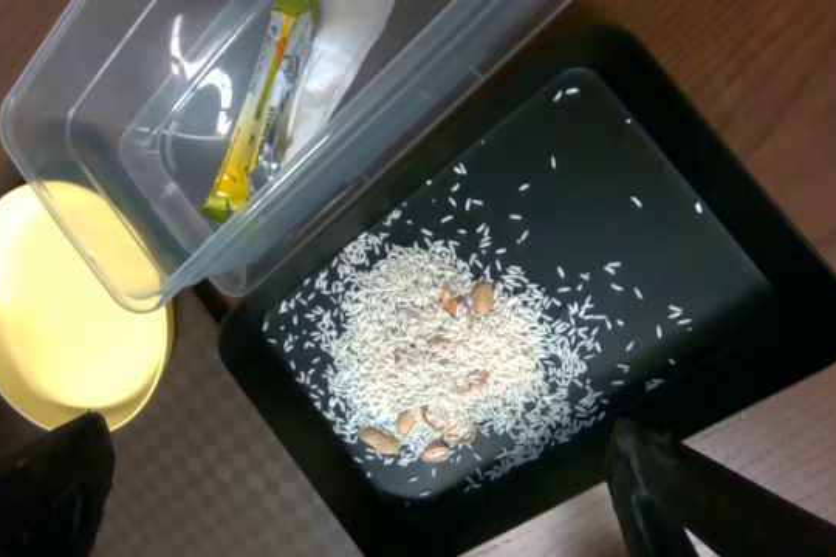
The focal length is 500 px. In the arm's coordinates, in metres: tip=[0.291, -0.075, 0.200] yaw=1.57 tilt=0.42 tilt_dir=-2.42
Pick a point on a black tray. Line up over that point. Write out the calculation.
Black tray: at (700, 201)
Spot straight below the gripper: (456, 296)
Error right in the picture: about 0.120 m
Error up in the picture: about 0.054 m
Picture right, in the arm's axes = (cos(yaw), sin(yaw)) = (cos(1.57), sin(1.57)) = (0.001, 1.000)
Picture up, in the arm's axes = (-sin(yaw), cos(yaw)) = (-1.000, 0.001)
Move = error right * picture right + error up * picture up = 0.120 * (0.001, 1.000) + 0.054 * (-1.000, 0.001) = (-0.054, 0.120) m
New position = tip + move = (0.291, -0.075) + (-0.054, 0.120) = (0.237, 0.045) m
Length of the move = sqrt((-0.054)^2 + 0.120^2) = 0.132 m
Lined up before the move (within 0.02 m)? 0.132 >= 0.02, so no
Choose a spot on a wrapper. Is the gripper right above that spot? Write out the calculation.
Wrapper: at (262, 107)
Spot straight below the gripper: (456, 296)
Error right in the picture: about -0.103 m
Error up in the picture: about 0.105 m
Picture right, in the arm's axes = (cos(yaw), sin(yaw)) = (cos(1.57), sin(1.57)) = (0.001, 1.000)
Picture up, in the arm's axes = (-sin(yaw), cos(yaw)) = (-1.000, 0.001)
Move = error right * picture right + error up * picture up = -0.103 * (0.001, 1.000) + 0.105 * (-1.000, 0.001) = (-0.105, -0.103) m
New position = tip + move = (0.291, -0.075) + (-0.105, -0.103) = (0.186, -0.178) m
Length of the move = sqrt((-0.105)^2 + (-0.103)^2) = 0.147 m
Lined up (within 0.02 m)? 0.147 >= 0.02, so no
